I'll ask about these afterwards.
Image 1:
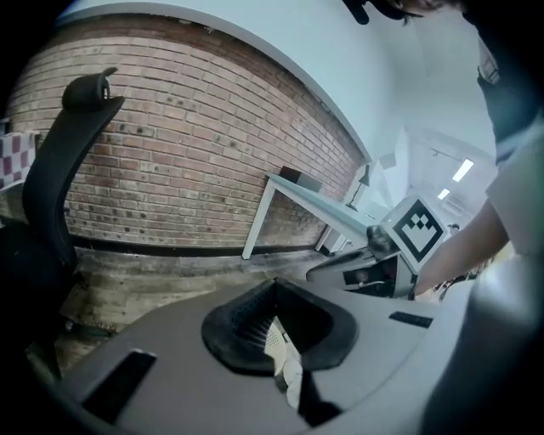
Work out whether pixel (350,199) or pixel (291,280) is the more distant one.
pixel (350,199)
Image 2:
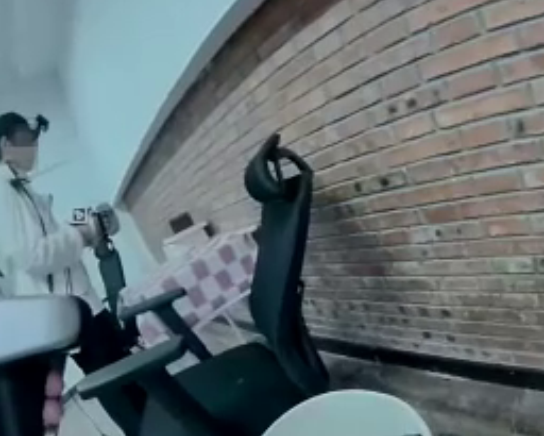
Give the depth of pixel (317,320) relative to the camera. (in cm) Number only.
159.9
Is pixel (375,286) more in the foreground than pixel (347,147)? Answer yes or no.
no
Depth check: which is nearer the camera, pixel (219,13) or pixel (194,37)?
pixel (219,13)
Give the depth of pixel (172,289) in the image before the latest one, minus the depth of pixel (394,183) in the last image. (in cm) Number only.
-29.4
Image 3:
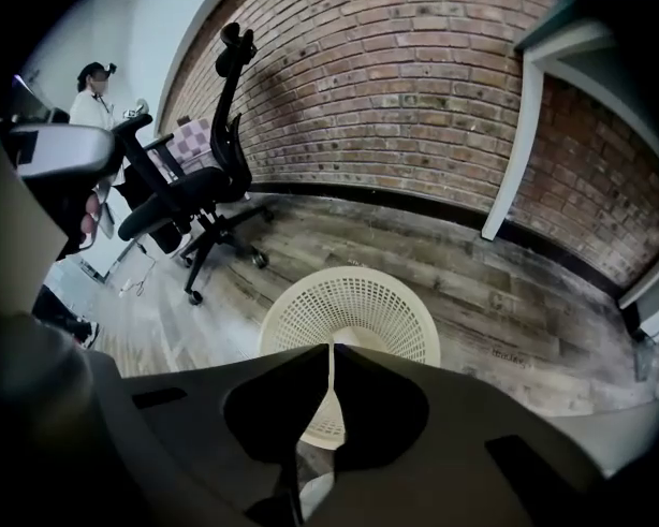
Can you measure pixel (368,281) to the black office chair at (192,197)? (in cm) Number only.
69.0
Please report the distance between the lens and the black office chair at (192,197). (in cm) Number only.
48.3
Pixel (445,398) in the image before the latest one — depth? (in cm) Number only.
90.1
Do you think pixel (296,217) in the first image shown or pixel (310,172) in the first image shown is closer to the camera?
pixel (310,172) in the first image shown
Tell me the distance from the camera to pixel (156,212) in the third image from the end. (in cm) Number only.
62.1
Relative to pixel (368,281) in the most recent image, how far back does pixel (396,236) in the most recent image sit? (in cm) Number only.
37.8
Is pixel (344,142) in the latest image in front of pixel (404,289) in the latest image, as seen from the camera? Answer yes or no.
no
